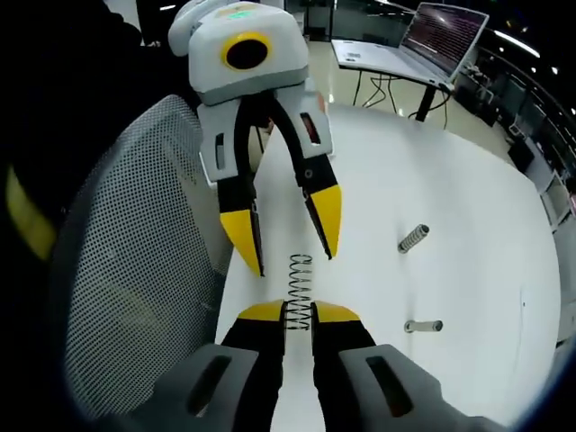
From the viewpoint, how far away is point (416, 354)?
0.498ft

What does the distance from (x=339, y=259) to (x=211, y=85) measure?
0.212 meters

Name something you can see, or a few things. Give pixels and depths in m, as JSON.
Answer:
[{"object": "white table", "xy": [433, 179], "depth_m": 0.283}]

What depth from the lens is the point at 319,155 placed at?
119 millimetres

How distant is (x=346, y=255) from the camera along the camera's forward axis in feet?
0.728

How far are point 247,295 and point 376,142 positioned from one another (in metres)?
0.345

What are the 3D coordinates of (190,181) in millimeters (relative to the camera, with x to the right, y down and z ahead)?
(-119, -44, 191)

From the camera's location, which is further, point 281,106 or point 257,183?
point 257,183

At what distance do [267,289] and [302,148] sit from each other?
0.514 ft

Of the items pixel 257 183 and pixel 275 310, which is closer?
pixel 275 310

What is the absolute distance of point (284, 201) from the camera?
0.263 metres

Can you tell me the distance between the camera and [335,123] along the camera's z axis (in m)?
0.358

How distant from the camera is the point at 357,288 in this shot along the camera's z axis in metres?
0.201

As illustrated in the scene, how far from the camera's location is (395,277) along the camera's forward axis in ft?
0.669

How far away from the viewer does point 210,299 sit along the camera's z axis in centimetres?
21.4

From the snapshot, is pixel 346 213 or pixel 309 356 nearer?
pixel 309 356

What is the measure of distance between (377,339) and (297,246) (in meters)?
0.150

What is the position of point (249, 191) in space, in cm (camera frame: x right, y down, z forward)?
(-3.0, -1.9, 12.2)
